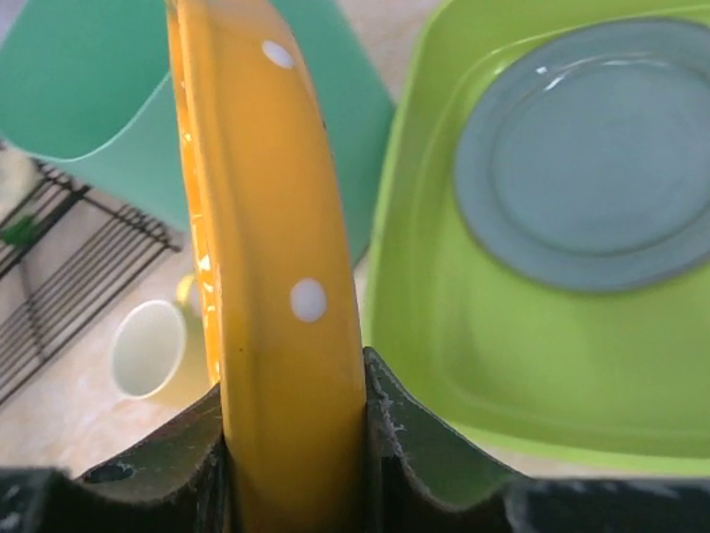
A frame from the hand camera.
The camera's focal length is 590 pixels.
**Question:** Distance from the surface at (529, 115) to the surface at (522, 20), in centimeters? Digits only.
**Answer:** 8.0

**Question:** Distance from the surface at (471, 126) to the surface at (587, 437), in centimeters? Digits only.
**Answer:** 25.5

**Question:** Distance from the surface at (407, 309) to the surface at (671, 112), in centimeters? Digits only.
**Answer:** 23.5

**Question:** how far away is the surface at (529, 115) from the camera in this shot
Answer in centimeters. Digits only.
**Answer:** 47.8

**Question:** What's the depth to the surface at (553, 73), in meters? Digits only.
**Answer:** 0.479

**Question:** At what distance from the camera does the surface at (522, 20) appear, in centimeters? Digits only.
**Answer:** 48.7

